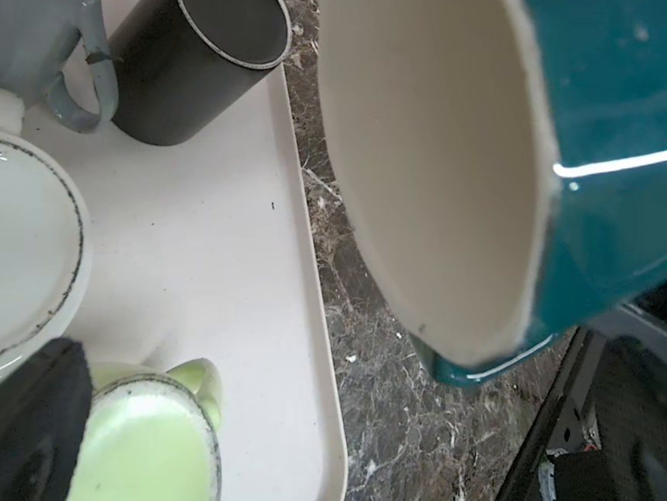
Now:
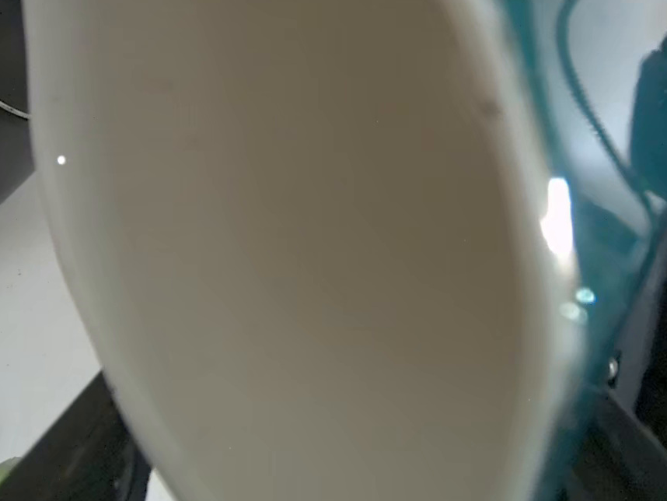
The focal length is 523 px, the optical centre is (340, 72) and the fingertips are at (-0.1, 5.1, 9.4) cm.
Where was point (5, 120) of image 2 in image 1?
[210, 60]
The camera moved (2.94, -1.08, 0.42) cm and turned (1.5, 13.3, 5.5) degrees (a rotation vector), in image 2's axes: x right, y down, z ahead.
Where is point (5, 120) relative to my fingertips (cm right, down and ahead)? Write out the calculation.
Same point in image 1: (210, 60)
Lens distortion: small
With the camera's turn undone = (210, 60) rotated by (-1.5, -13.3, -5.5) degrees = (71, 93)
Shift in x = 71 - 5 = 66 px
Pixels from centre = 71 - 340 = -269 px
Depth = (focal length * move right - pixels from centre * move ahead) / shift = (523 * 2.94 - (-269) * 0.42) / 66 = (1537.62 - (-112.98)) / 66 = 1650.6 / 66 = 25.0 cm
Right of the camera ≈ -16.0 cm
Down from the camera ≈ 2.1 cm
From the fingertips = (right, down, depth) - fingertips = (-16.0, 2.1, 25.0) - (-0.1, 5.1, 9.4) = (-15.9, -3.0, 15.6) cm
Between the fingers? no
